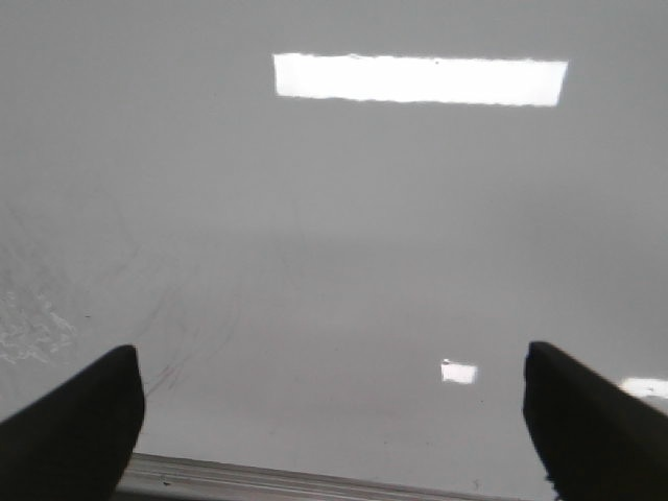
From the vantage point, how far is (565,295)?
0.27 m

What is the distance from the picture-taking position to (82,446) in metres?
0.09

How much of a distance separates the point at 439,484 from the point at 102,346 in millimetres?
194

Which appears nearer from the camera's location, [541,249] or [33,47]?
[541,249]

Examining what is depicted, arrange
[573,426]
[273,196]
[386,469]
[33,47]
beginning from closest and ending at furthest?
[573,426] < [386,469] < [273,196] < [33,47]

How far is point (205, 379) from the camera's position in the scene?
27.7 cm

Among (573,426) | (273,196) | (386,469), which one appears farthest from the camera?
(273,196)

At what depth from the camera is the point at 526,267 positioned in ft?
0.90

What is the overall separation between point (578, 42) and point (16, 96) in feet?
1.07

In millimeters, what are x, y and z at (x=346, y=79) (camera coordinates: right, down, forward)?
(4, -92, 295)

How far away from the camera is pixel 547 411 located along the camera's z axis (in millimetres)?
106

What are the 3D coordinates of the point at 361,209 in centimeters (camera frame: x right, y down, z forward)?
(1.3, -1.7, 28.5)

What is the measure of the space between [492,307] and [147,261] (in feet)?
0.63

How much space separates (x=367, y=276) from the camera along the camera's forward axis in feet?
0.92

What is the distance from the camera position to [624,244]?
27.3cm

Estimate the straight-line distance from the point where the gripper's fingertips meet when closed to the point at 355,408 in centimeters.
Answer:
16.3

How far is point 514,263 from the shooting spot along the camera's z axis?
0.28 m

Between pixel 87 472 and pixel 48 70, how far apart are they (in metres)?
0.29

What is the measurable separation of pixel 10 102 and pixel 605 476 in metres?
0.34

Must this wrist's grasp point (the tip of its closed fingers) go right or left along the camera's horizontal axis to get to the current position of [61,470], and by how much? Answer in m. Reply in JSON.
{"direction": "left", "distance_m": 0.045}

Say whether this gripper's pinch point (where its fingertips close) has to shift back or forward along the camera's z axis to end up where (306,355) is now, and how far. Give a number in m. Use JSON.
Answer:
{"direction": "forward", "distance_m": 0.158}

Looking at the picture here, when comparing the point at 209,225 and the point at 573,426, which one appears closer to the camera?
the point at 573,426

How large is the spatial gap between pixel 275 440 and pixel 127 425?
7.09 inches

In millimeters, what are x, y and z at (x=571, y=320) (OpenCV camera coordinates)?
(122, 42, 269)

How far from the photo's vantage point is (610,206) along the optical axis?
0.28 m

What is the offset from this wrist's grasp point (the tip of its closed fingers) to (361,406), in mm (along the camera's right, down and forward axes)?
(12, 56, 153)
